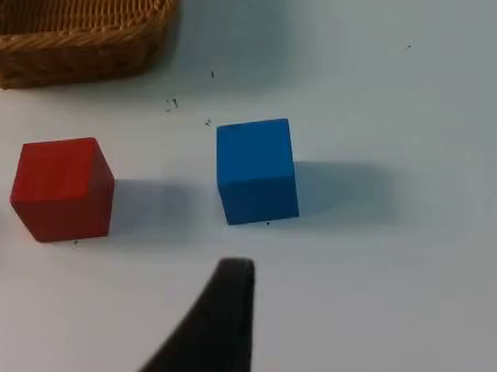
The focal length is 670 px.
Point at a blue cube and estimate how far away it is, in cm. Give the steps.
Location: (256, 170)
Endpoints: (250, 122), (261, 222)
Size in pixels = sqrt((261 - 250)^2 + (222 - 122)^2) = 101 px
Physical size ≈ 7.0 cm
Depth = focal length * physical size / size in pixels = 670 * 7.0 / 101 = 46.4 cm
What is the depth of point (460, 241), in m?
0.45
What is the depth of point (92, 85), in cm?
57.2
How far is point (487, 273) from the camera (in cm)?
42.9
